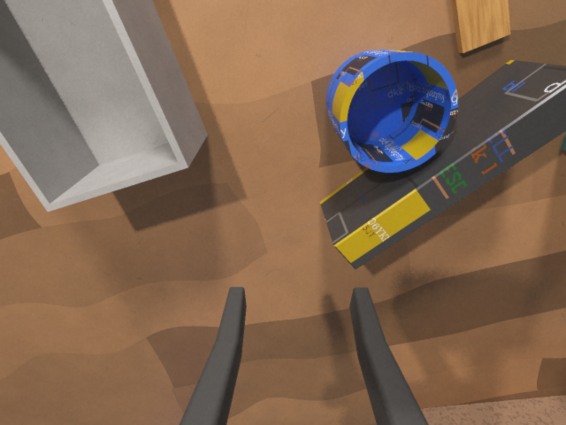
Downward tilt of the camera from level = 63 deg
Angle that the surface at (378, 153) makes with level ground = 89 deg
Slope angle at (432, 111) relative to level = 89 deg
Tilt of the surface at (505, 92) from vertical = 0 deg
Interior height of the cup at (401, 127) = 4.2 cm
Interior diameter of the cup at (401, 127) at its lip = 4.7 cm
